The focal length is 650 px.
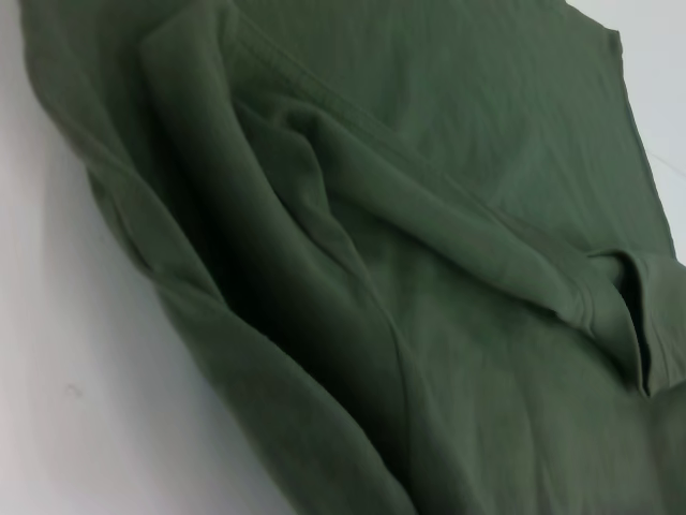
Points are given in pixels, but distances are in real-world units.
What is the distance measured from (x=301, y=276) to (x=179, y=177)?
0.179 ft

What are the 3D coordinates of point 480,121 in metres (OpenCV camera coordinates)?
(0.083, -0.080, 0.376)

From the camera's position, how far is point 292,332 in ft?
0.768

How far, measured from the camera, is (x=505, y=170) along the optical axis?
14.82 inches

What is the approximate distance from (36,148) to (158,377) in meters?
0.078

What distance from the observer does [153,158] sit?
0.729 feet

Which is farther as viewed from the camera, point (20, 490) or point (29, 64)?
point (29, 64)

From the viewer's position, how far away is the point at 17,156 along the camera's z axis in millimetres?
193

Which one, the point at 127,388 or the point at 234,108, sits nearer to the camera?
the point at 127,388

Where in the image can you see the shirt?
(430, 267)

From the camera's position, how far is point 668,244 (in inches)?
20.43

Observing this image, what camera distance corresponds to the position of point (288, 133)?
26.0 cm

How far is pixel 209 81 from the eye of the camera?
9.12 inches

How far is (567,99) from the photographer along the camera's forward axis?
0.469 m

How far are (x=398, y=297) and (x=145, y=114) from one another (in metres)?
0.129

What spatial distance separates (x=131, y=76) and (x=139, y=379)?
10.3 centimetres

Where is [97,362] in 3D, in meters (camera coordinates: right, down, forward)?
(-0.069, 0.029, 0.190)

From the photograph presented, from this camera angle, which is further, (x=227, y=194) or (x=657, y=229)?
(x=657, y=229)
